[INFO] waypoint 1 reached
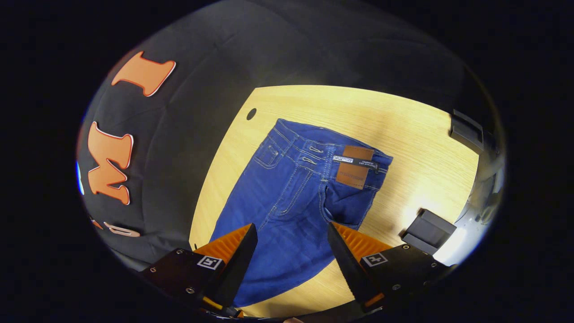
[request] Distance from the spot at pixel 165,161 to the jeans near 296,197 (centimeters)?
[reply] 54
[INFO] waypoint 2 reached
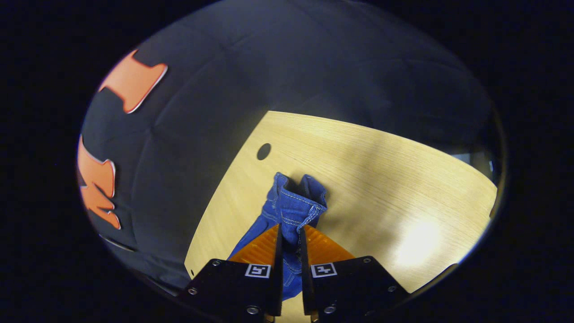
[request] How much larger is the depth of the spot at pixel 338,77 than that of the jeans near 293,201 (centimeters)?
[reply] 25
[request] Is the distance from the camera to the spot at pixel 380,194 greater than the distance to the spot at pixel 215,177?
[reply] Nope
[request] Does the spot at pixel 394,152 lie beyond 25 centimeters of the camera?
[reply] Nope
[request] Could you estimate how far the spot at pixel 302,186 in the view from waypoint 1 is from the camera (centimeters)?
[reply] 24
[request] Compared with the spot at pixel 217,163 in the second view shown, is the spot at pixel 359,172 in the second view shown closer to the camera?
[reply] Yep
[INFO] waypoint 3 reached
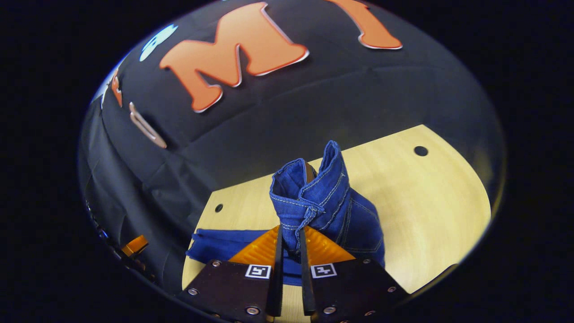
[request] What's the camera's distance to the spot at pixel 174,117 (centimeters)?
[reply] 36
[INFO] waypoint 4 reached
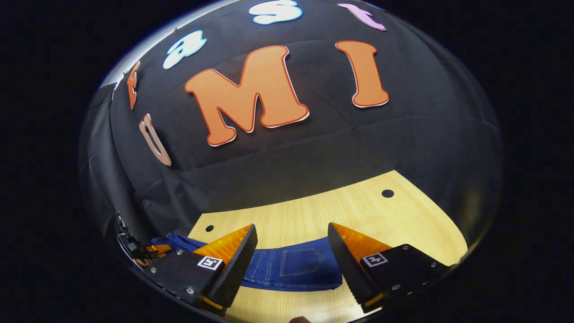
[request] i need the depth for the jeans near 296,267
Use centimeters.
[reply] 30
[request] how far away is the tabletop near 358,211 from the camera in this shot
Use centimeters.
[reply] 48
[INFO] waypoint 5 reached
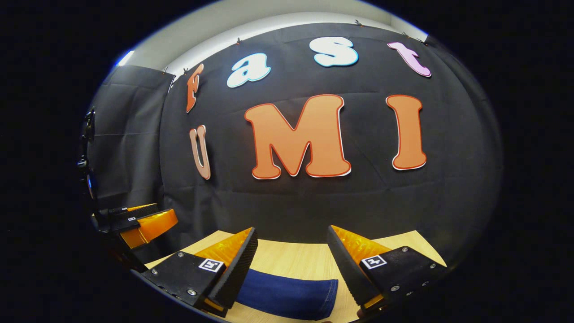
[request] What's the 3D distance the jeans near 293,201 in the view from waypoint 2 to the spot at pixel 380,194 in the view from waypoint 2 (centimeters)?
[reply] 12
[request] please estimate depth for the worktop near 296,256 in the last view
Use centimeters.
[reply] 51
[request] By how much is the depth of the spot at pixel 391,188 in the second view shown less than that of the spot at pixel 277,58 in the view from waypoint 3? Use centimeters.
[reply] 9
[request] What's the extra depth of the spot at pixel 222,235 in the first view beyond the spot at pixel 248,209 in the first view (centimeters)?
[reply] 5
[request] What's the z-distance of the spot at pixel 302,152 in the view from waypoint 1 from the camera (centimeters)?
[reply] 26
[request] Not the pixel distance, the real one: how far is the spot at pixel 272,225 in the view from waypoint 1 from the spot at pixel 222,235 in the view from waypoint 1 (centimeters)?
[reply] 26
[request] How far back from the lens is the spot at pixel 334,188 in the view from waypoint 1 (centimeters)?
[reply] 19
